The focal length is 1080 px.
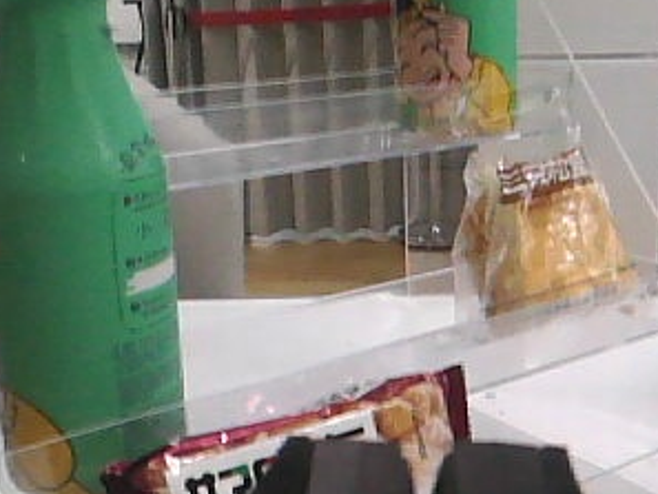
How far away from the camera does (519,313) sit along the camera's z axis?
0.496 meters

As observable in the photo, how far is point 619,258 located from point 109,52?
276mm

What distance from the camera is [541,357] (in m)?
0.496

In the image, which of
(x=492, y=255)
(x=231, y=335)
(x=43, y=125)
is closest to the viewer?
(x=43, y=125)

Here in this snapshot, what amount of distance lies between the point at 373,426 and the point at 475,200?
16.7 centimetres

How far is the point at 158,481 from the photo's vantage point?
13.96 inches

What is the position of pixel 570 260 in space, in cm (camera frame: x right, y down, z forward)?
(11.6, 0.6, 51.6)

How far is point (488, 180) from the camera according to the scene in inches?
20.11

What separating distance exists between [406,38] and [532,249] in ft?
0.428

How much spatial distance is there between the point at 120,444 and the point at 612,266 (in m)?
0.263

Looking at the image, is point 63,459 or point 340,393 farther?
point 340,393

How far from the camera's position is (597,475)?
60.0 centimetres

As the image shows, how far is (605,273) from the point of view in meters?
0.525

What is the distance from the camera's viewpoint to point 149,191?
0.381m

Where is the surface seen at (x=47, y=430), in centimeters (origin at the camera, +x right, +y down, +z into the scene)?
(-9.6, 6.3, 38.4)

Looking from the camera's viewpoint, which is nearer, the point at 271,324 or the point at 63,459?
the point at 63,459

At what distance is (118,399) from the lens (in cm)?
38.5
